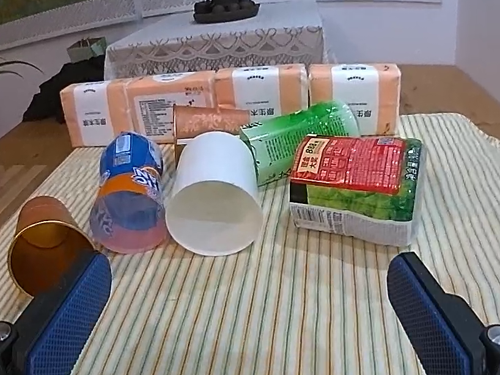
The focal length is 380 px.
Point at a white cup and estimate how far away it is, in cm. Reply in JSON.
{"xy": [213, 212], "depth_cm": 28.5}
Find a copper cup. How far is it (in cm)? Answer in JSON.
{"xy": [47, 243], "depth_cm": 29.4}
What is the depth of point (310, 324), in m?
0.235
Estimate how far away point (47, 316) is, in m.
0.076
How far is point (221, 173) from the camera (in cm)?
28.2
